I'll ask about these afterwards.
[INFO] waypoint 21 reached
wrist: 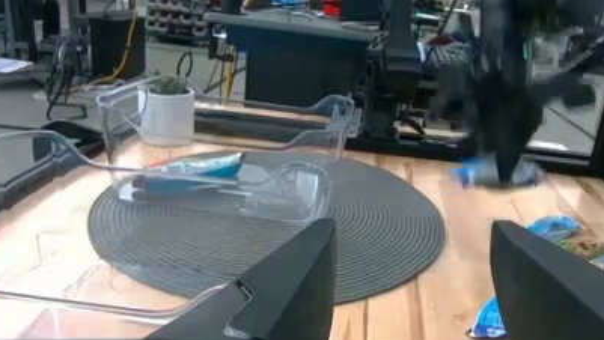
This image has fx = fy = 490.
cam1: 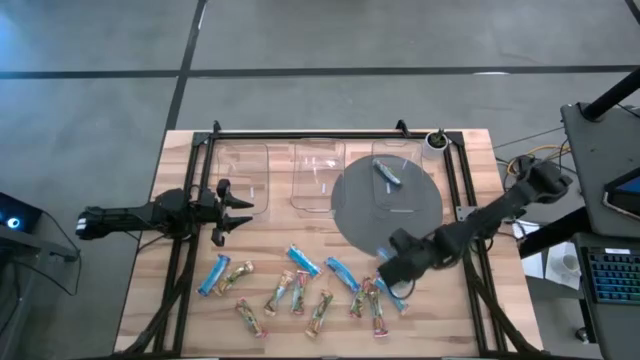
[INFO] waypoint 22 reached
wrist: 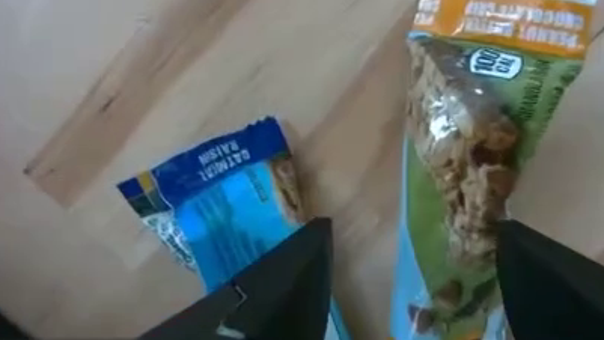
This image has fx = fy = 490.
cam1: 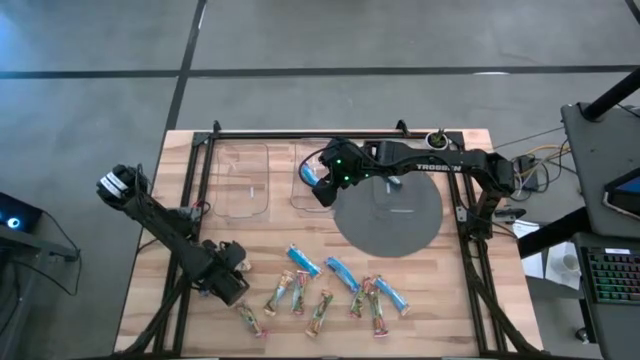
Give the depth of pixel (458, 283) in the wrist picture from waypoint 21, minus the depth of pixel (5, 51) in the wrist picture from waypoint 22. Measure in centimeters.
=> 25.1
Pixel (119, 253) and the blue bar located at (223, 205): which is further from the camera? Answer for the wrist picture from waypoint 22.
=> pixel (119, 253)
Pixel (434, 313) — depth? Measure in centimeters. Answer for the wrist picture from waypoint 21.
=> 36.3
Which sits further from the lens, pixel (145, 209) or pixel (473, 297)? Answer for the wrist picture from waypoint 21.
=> pixel (145, 209)
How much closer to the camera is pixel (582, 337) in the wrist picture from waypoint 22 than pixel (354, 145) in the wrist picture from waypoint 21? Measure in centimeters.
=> 62.8
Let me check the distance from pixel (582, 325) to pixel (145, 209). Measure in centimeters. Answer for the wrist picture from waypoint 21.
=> 44.0
